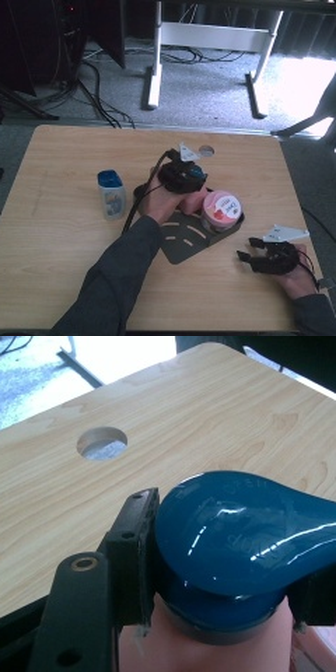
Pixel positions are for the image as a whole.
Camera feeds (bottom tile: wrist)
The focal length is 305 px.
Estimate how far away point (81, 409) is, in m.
0.336
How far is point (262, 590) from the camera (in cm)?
7.3
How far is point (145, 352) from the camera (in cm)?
161.5
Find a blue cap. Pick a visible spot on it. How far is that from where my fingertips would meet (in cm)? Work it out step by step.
Where the fingertips would meet: pixel (213, 524), depth ≈ 11.4 cm
Blue cap: pixel (248, 539), depth ≈ 7.5 cm
Ahead = object depth - fingertip depth = 7.5 - 11.4 = -3.9 cm
Right of the fingertips ≈ 0.5 cm
Down from the fingertips ≈ 0.1 cm
Total distance = sqrt(ahead^2 + right^2 + down^2) = sqrt((-3.9)^2 + 0.5^2 + 0.1^2) = 3.9 cm
